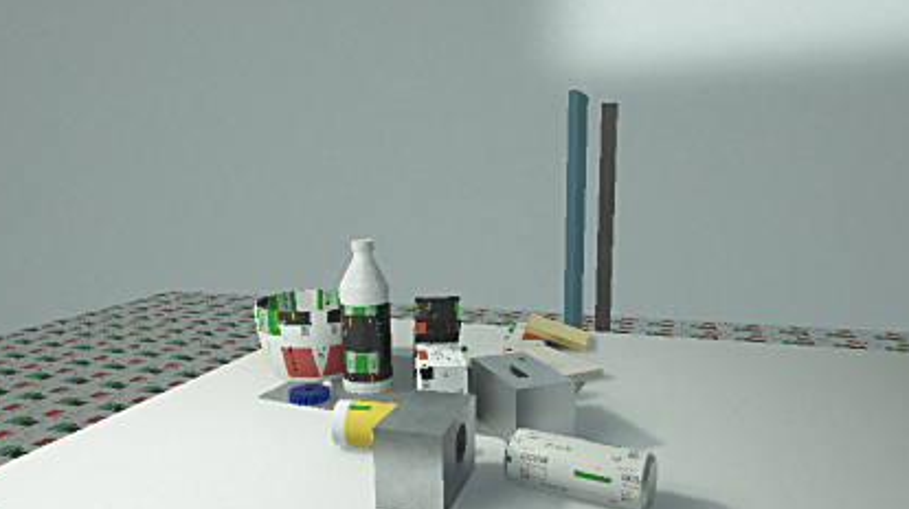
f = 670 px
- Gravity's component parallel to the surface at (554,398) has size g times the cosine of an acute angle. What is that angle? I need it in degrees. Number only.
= 0
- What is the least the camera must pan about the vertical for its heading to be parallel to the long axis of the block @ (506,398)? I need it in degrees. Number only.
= 21
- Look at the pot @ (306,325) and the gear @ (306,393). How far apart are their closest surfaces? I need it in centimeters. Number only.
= 4.0
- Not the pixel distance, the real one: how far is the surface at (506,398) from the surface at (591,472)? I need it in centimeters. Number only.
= 16.0
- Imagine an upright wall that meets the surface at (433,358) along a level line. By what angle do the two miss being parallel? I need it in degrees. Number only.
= 88
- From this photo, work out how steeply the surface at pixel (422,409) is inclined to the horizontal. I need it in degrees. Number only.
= 0
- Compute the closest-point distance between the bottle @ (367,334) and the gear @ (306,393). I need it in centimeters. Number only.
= 3.0
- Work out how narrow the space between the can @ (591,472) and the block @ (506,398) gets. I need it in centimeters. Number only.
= 3.8
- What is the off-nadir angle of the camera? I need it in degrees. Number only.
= 82
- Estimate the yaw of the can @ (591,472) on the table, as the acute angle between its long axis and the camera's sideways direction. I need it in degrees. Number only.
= 28
